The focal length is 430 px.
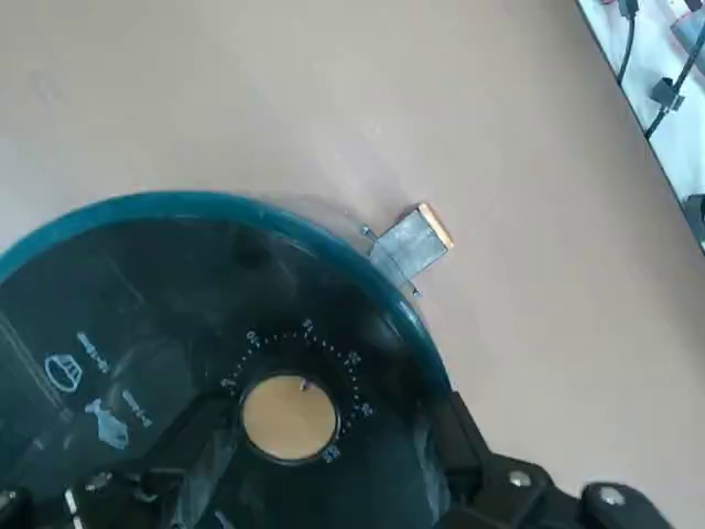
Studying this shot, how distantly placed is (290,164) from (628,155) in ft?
1.057

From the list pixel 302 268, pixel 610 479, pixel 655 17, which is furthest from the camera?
pixel 610 479

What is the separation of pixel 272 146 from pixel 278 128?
17 millimetres

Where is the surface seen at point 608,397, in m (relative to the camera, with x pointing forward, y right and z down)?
(0.428, 0.256, 0.130)

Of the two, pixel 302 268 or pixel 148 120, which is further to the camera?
pixel 148 120

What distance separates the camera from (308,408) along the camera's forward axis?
0.450 ft

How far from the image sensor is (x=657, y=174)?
15.94 inches

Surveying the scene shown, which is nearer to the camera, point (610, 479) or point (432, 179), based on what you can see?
point (432, 179)

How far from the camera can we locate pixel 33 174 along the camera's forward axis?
406 millimetres

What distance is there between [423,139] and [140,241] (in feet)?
1.009

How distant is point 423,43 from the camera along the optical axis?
39.2cm

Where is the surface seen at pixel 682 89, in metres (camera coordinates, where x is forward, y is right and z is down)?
(0.399, 0.308, -0.169)

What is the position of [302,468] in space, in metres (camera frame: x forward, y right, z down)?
(0.160, -0.020, 0.076)

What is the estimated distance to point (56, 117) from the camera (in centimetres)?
40.1

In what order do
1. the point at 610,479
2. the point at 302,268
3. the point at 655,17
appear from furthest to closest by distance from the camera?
the point at 610,479, the point at 655,17, the point at 302,268

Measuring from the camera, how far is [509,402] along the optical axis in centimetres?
42.9

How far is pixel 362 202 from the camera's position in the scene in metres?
0.408

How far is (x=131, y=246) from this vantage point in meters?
0.152

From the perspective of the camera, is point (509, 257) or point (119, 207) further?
point (509, 257)

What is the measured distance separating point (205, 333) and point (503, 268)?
328 mm

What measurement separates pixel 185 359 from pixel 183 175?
0.297 meters

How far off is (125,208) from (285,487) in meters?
0.119

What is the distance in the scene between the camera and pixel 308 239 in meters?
0.152
